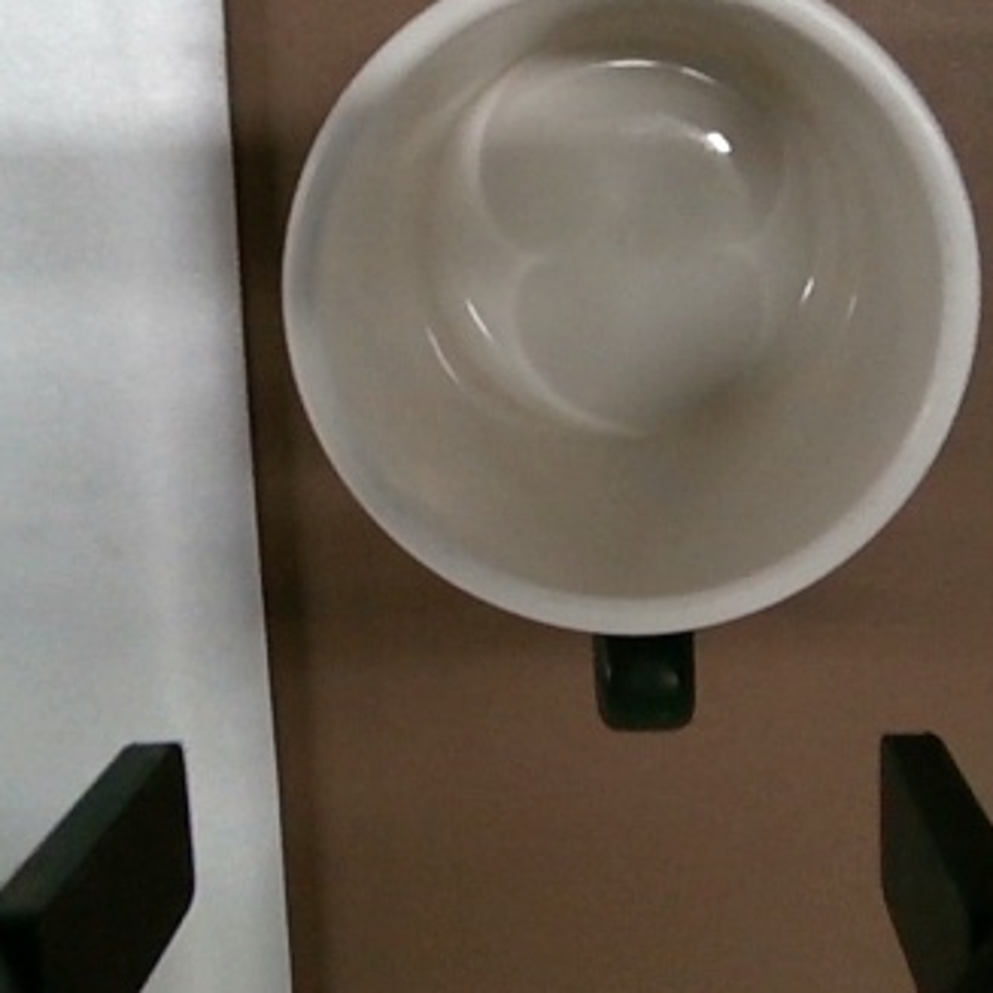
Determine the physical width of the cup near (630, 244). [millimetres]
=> ~107 mm
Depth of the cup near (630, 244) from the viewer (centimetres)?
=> ~24.3 cm
